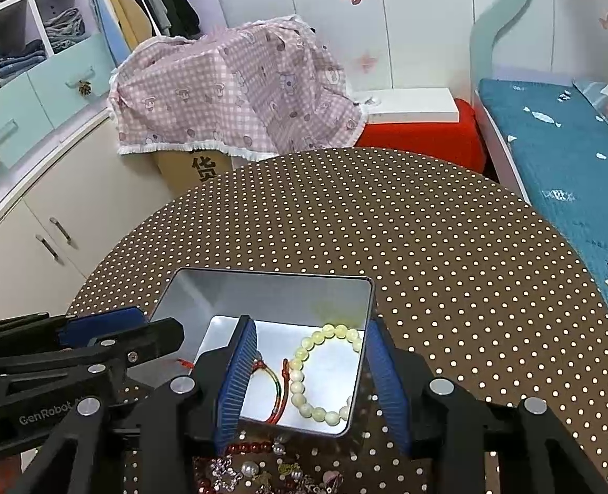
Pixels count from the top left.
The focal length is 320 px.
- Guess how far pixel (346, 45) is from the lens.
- 127 centimeters
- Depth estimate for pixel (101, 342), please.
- 12 centimeters
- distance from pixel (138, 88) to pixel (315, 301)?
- 102 centimeters
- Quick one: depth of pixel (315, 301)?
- 22 centimeters
